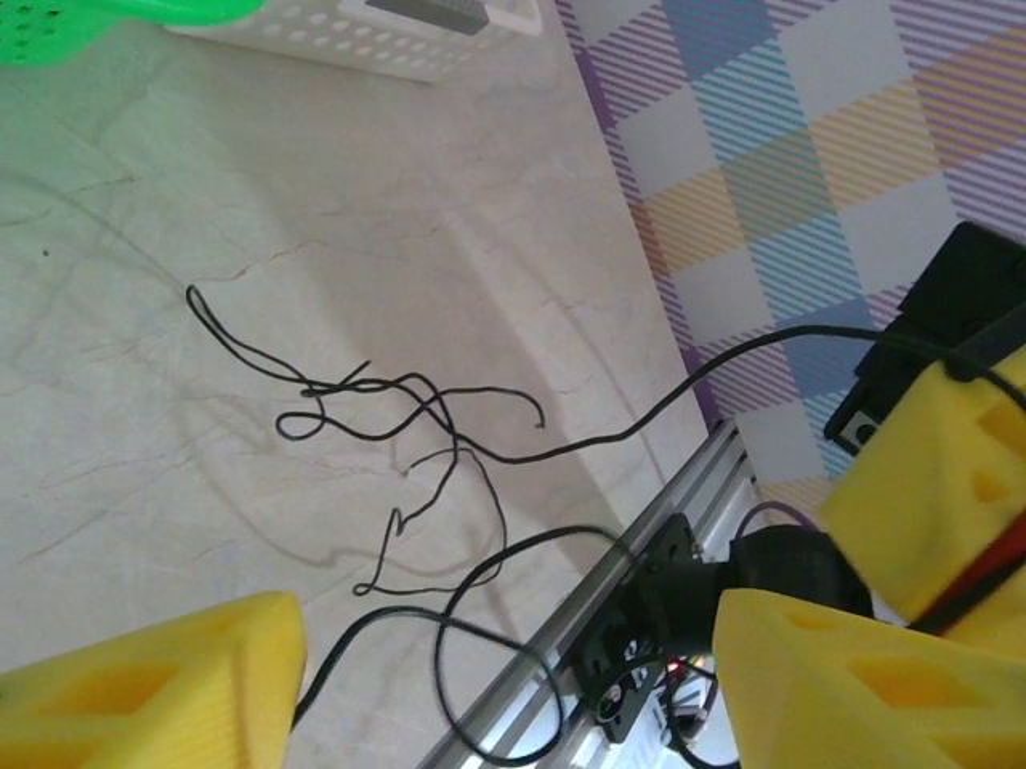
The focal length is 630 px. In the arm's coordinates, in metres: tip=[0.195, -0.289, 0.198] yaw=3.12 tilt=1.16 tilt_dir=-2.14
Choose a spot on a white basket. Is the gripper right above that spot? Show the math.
White basket: pixel (347, 32)
Spot straight below the gripper: (66, 657)
Offset right in the picture ≈ 0.032 m
Offset up in the picture ≈ 0.286 m
Picture right, in the arm's axes = (cos(yaw), sin(yaw)) = (cos(3.12), sin(3.12)) = (-1.000, 0.022)
Picture up, in the arm's axes = (-sin(yaw), cos(yaw)) = (-0.022, -1.000)
Move = offset right * picture right + offset up * picture up = 0.032 * (-1.000, 0.022) + 0.286 * (-0.022, -1.000) = (-0.038, -0.285) m
Target = tip + move = (0.195, -0.289) + (-0.038, -0.285) = (0.157, -0.574) m
Length of the move = sqrt((-0.038)^2 + (-0.285)^2) = 0.288 m
Lined up (within 0.02 m)? 0.288 >= 0.02, so no
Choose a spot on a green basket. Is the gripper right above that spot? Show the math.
Green basket: pixel (40, 31)
Spot straight below the gripper: (66, 657)
Offset right in the picture ≈ -0.070 m
Offset up in the picture ≈ 0.183 m
Picture right, in the arm's axes = (cos(yaw), sin(yaw)) = (cos(3.12), sin(3.12)) = (-1.000, 0.022)
Picture up, in the arm's axes = (-sin(yaw), cos(yaw)) = (-0.022, -1.000)
Move = offset right * picture right + offset up * picture up = -0.070 * (-1.000, 0.022) + 0.183 * (-0.022, -1.000) = (0.066, -0.185) m
Target = tip + move = (0.195, -0.289) + (0.066, -0.185) = (0.261, -0.474) m
Length of the move = sqrt(0.066^2 + (-0.185)^2) = 0.196 m
Lined up (within 0.02 m)? 0.196 >= 0.02, so no
